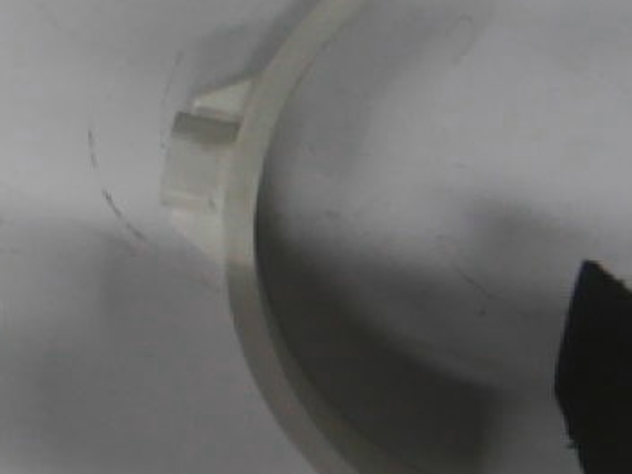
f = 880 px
Find the depth of the spot at column 620, row 291. Answer in inches. Just the number.
Answer: 4.1
Does the spot at column 11, row 392 fall at a range of less than 10 inches from the camera?
Answer: yes
depth of the spot at column 566, row 280
Answer in inches. Just the number.
Answer: 7.1
How much distance separates the camera from the spot at column 586, row 24? Answer in inches. Just the number.
Answer: 6.8
the depth at the spot at column 225, row 106? Answer in inches. Just the number.
Answer: 6.5
How far into the scene is the spot at column 182, row 96, counting from the camera? Answer in inches. Just the number.
Answer: 6.7
How far does the spot at column 185, row 293 lie from the point of view of this shot? Answer in inches. Just the number.
Answer: 7.0
